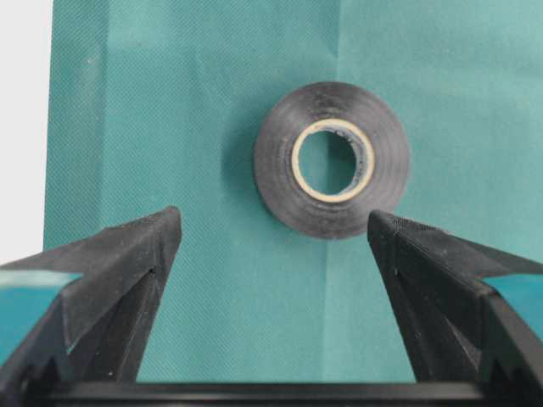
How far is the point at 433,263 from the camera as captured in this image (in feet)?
0.37

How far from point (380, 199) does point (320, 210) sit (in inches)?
1.10

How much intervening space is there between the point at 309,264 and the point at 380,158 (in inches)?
2.34

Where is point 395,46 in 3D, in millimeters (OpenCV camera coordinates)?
(65, -75, 264)

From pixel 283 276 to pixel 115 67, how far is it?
0.411 feet

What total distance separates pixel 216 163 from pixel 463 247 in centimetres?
15.2

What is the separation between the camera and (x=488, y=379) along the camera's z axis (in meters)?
0.09

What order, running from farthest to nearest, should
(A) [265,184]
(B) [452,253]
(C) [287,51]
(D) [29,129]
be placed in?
(C) [287,51] → (A) [265,184] → (D) [29,129] → (B) [452,253]

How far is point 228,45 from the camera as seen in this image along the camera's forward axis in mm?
256

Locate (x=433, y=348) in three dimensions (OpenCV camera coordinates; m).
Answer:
(0.040, 0.035, 0.127)

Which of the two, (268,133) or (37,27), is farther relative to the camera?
(268,133)

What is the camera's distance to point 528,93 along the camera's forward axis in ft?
0.89

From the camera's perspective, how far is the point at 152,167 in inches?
9.86

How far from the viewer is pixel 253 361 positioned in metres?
0.25

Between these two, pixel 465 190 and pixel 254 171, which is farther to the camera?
pixel 465 190

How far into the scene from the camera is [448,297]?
10.8 cm

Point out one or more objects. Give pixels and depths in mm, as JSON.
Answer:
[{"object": "black tape", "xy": [333, 160], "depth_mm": 260}]

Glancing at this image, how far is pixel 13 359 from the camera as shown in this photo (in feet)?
0.30
